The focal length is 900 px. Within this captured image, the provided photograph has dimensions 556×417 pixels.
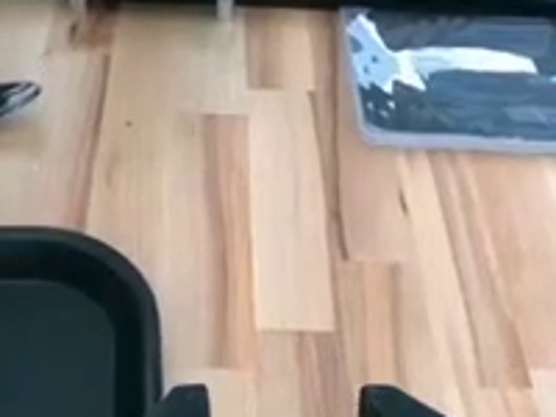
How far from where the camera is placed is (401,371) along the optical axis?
0.450 m

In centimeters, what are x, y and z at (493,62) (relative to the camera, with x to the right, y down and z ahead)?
(14.9, -10.1, 65.1)

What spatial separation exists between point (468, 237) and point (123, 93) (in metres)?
0.238

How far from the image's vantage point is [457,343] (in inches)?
18.43

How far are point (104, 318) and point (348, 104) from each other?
243 mm

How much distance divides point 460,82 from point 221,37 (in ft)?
0.553

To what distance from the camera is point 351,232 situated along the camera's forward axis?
520 mm

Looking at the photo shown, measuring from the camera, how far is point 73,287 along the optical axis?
0.458 meters

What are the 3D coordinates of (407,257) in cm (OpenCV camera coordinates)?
(7.1, 2.8, 51.0)

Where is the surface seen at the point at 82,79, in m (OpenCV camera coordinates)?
(-0.130, -0.085, 0.594)

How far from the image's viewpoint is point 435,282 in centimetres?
49.8

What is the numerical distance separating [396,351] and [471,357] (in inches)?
1.53

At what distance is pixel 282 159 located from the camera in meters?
0.558

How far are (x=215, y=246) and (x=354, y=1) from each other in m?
0.272

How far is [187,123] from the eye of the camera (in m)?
0.573

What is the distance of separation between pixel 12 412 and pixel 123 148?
0.199 meters

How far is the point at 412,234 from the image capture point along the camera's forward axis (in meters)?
0.524

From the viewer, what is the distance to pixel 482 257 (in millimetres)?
517
